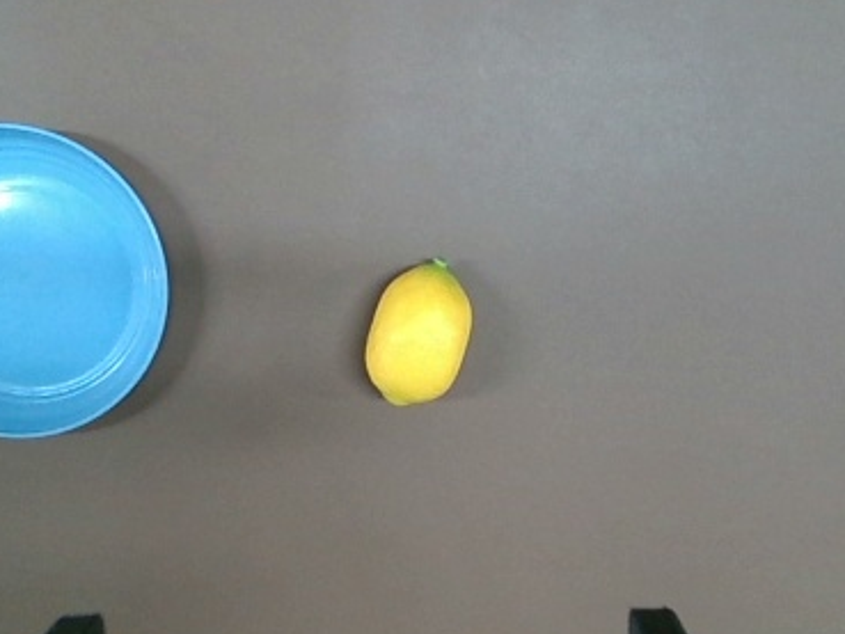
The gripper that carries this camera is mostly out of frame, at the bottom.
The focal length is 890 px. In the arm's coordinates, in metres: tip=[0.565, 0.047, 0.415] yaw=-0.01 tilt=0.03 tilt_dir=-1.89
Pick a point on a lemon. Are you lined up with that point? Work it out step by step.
Lemon: at (420, 321)
Where the gripper would land: (410, 314)
Gap right in the image ≈ 0.006 m
Gap up in the image ≈ -0.004 m
Image right, in the arm's axes = (cos(yaw), sin(yaw)) = (cos(-0.01), sin(-0.01)) = (1.000, -0.010)
Image up, in the arm's axes = (-sin(yaw), cos(yaw)) = (0.010, 1.000)
Move = gap right × image right + gap up × image up = 0.006 × (1.000, -0.010) + (-0.004) × (0.010, 1.000) = (0.006, -0.004) m
New position = tip + move = (0.565, 0.047) + (0.006, -0.004) = (0.571, 0.043) m
Length of the move = √(0.006² + (-0.004)²) = 0.007 m
Lined up (within 0.02 m)? 0.007 < 0.02, so yes
